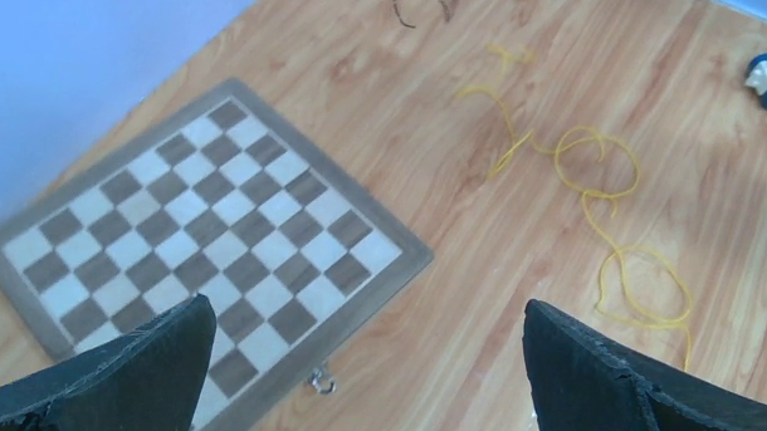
In camera coordinates, the chequered wooden chessboard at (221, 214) has a depth of 487 millimeters.
I need to move sideways to line up with the chequered wooden chessboard, and the move is 133 millimeters to the left.
